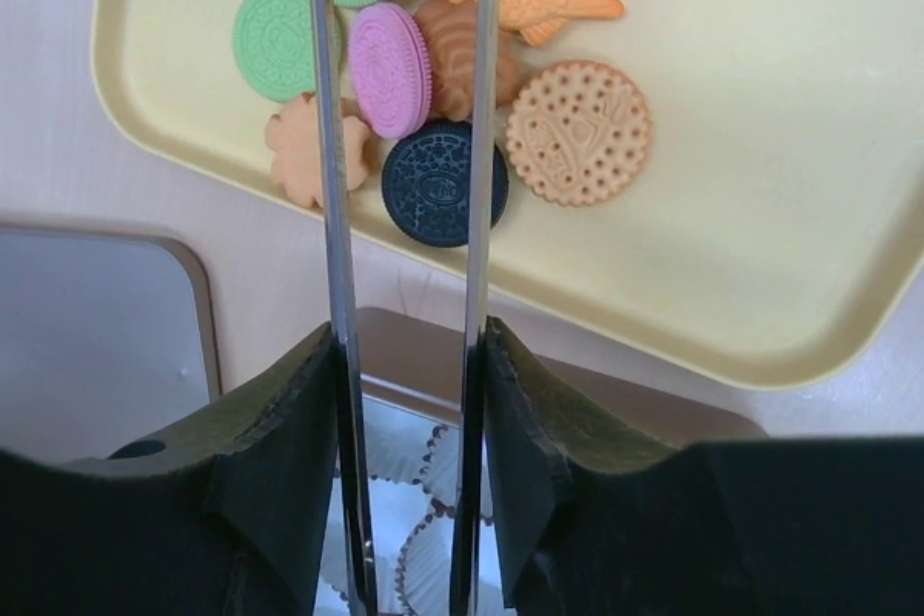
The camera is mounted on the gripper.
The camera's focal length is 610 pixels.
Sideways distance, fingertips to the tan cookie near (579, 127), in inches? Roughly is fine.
right 2 inches
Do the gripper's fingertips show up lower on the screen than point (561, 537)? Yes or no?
no
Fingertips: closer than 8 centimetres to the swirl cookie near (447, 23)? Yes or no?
no
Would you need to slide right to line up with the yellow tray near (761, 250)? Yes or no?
yes
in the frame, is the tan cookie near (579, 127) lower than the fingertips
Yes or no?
no
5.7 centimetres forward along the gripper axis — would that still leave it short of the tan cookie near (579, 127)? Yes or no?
yes
